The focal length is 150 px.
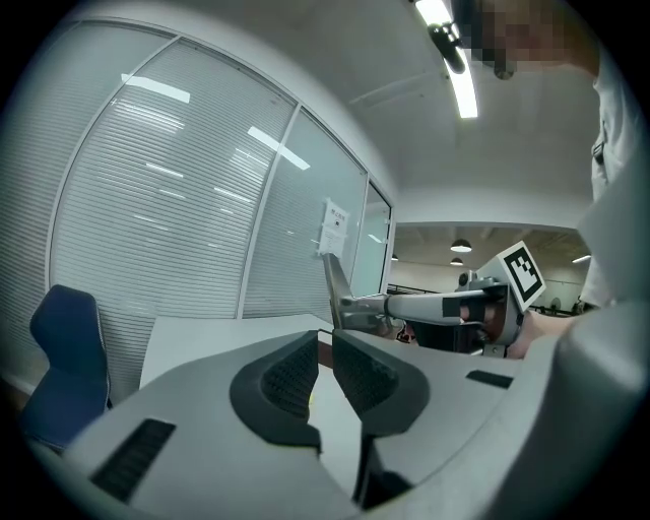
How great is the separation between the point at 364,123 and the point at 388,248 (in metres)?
1.915

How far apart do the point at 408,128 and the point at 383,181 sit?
1.004m

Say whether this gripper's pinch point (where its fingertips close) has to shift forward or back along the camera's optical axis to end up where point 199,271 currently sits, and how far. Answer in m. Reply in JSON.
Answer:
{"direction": "forward", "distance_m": 0.537}

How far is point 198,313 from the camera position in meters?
0.643

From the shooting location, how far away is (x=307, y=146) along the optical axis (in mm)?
1060

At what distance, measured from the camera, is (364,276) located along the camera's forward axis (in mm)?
1956

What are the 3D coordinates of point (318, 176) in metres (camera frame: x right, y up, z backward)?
(-0.050, 0.679, -1.171)

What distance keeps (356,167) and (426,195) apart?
1533mm

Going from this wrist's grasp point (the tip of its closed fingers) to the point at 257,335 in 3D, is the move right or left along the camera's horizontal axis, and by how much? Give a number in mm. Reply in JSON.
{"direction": "left", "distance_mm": 334}

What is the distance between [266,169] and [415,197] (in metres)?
2.541

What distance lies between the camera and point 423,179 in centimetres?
232.3

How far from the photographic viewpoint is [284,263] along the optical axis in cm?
102.8

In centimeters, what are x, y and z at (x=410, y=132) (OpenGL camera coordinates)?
(136.3, 199.7, -182.6)

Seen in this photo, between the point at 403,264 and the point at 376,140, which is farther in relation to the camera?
the point at 403,264

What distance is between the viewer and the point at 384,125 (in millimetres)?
1845

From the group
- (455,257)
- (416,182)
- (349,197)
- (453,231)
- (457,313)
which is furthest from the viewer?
(455,257)

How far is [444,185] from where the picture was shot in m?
2.085

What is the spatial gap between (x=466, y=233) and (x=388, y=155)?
3.364 metres

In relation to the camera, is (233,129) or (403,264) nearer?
(233,129)

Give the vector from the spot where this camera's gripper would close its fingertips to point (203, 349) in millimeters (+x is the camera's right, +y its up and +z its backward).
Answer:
(-457, -287, -323)

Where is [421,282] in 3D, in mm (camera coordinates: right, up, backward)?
(3373, -841, -4762)

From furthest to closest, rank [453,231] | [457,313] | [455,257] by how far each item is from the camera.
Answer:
[455,257], [453,231], [457,313]

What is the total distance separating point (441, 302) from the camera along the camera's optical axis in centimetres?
12.0

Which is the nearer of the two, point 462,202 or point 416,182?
point 462,202

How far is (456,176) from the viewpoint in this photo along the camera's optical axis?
1.964 metres

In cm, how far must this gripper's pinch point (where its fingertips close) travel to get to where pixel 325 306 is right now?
131.8

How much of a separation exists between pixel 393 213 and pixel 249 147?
7.782 feet
